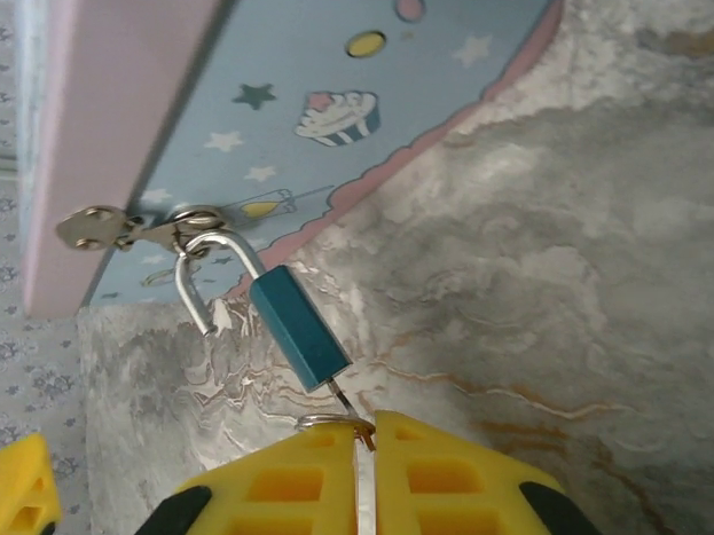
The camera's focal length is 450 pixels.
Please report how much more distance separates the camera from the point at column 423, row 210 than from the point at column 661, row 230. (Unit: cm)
4.0
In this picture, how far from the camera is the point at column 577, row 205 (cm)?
7.9
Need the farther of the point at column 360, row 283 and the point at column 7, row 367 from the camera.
point at column 7, row 367
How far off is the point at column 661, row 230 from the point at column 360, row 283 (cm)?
7.6
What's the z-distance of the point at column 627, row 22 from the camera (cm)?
7.2
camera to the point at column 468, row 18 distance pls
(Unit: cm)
7.1
